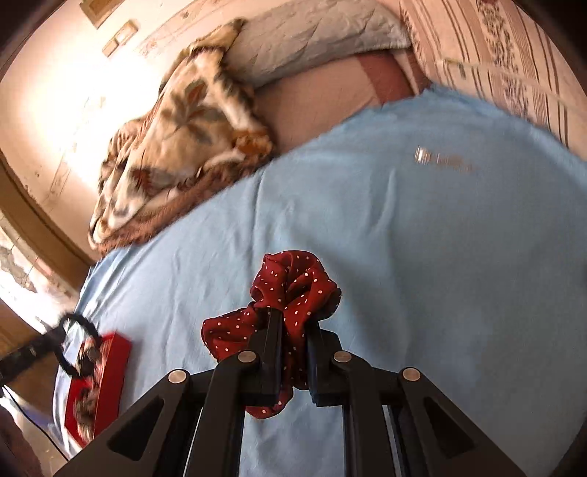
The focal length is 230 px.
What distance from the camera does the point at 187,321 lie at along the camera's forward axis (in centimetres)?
25.1

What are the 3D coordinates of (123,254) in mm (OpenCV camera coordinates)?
(-514, 5, 558)

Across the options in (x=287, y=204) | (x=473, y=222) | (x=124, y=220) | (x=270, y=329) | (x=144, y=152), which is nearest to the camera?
(x=270, y=329)

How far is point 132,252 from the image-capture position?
54.8 centimetres

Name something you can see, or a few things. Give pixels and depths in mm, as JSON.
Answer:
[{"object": "red dotted scrunchie", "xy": [294, 290], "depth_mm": 117}]

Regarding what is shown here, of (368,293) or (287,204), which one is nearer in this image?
(368,293)

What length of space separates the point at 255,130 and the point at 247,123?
0.090 ft

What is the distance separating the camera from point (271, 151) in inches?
17.53

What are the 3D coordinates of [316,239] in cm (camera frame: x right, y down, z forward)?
(2.7, -1.3, 22.9)

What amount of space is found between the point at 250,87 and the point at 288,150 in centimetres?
16.3

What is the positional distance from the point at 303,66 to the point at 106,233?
0.711m

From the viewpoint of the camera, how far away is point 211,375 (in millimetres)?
70

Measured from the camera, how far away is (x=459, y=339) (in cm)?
10.5

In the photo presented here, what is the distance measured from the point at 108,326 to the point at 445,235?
609 mm

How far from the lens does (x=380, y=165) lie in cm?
25.2

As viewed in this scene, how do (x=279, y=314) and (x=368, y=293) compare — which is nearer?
(x=279, y=314)

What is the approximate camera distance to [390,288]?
0.156 metres

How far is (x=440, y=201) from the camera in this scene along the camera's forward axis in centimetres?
17.6
